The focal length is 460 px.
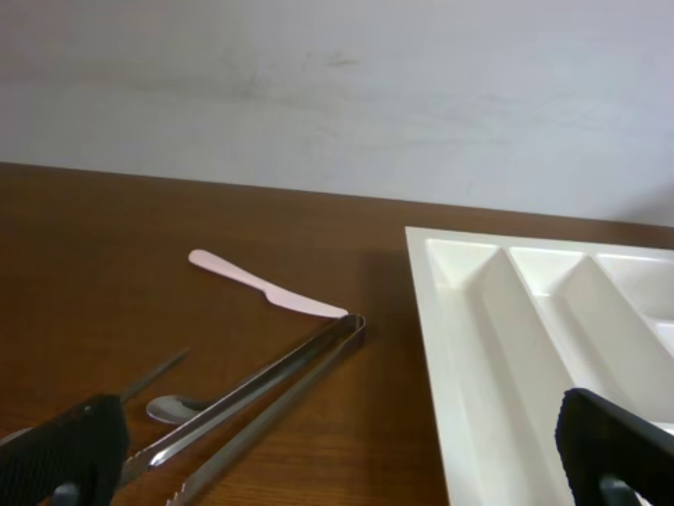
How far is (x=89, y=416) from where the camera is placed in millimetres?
83

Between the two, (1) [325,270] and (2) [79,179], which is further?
(2) [79,179]

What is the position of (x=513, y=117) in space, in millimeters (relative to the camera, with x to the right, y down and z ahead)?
(222, -170, 567)

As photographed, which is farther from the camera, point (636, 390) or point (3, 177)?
point (3, 177)

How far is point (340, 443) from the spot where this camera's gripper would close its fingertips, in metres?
0.205

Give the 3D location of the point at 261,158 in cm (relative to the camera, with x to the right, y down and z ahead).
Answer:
(-10.1, -12.8, 62.0)

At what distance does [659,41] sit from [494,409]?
1.581ft

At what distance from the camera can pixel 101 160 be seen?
64.0cm

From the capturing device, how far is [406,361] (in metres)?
0.350

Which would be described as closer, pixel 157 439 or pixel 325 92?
pixel 157 439

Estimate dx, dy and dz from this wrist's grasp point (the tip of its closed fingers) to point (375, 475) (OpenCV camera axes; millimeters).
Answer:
(22, 96, 169)

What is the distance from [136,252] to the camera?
463 mm

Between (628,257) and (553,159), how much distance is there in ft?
0.681

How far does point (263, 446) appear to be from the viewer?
0.277 metres

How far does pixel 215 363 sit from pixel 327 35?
40.5 cm

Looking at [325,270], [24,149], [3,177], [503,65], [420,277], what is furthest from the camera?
[24,149]

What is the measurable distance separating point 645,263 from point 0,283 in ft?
1.923

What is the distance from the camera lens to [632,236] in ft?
1.891

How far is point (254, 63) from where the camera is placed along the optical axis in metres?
0.564

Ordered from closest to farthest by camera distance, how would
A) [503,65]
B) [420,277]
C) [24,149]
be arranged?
[420,277]
[503,65]
[24,149]

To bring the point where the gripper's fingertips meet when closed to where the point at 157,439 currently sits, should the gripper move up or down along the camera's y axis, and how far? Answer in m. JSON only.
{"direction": "down", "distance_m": 0.079}

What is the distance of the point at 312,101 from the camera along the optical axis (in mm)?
579

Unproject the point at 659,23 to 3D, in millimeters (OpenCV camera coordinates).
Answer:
(366, -261, 505)

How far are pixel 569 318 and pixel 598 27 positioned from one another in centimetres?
34.5

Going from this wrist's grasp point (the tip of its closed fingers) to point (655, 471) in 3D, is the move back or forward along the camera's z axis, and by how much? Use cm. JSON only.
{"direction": "back", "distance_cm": 2.9}

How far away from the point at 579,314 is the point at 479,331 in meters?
0.105

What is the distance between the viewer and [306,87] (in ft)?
1.876
